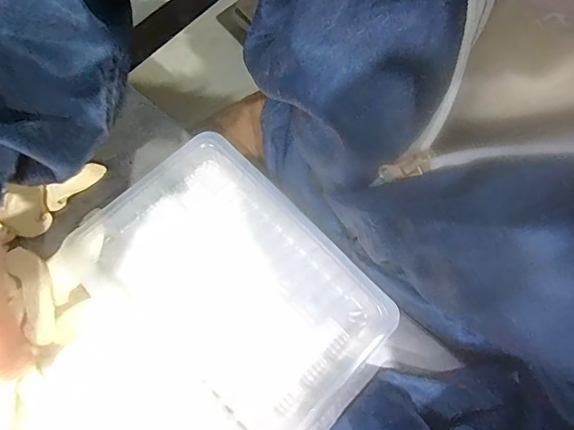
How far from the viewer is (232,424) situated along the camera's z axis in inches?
11.39

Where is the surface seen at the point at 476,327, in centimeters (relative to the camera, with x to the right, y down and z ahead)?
(14.2, 8.3, 31.4)

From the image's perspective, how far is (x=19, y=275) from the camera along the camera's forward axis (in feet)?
1.00

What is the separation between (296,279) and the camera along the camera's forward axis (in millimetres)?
325

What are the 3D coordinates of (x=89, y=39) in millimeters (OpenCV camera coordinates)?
(-117, -105, 245)

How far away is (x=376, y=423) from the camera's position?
0.25 metres

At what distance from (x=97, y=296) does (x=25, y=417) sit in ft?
0.28

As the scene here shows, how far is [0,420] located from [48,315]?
0.07 meters

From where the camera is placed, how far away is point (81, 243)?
0.32 metres

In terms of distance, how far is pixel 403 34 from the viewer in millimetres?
167

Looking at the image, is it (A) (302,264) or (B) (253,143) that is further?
(B) (253,143)

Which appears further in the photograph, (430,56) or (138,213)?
(138,213)

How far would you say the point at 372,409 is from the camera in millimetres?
261

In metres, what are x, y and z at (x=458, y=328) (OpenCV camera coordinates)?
(0.130, 0.084, 0.318)

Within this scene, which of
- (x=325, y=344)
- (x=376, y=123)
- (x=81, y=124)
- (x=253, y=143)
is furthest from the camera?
(x=253, y=143)

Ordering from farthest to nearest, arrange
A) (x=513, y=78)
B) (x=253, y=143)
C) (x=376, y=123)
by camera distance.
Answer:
(x=253, y=143)
(x=376, y=123)
(x=513, y=78)

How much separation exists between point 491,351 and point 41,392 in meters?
0.32

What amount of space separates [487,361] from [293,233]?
0.17 metres

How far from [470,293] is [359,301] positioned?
8.8 centimetres

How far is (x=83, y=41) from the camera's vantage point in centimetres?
24.2

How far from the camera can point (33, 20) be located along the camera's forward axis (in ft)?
0.70

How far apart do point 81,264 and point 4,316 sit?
7.6 centimetres
